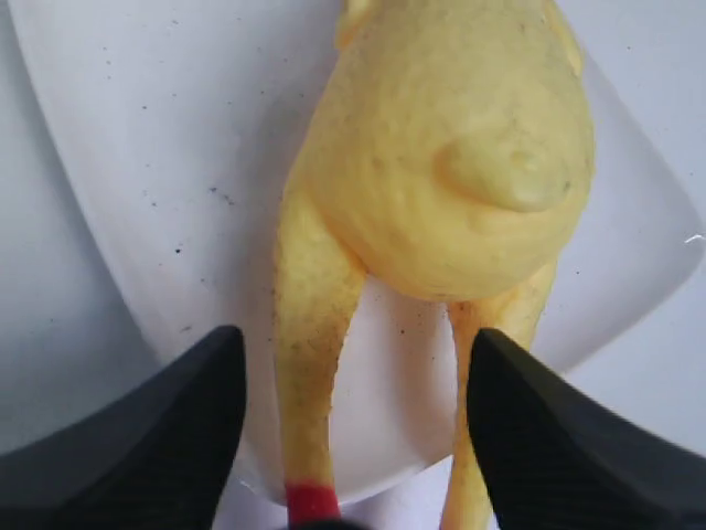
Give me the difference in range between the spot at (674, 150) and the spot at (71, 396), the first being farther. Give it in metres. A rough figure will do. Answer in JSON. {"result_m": 0.14}
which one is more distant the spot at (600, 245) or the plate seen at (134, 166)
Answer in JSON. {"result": "spot at (600, 245)"}
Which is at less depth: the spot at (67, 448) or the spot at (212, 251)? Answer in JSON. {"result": "spot at (67, 448)"}
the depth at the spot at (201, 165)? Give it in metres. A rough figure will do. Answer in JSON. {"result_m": 0.19}
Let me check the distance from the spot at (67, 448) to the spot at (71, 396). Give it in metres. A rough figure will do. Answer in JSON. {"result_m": 0.11}
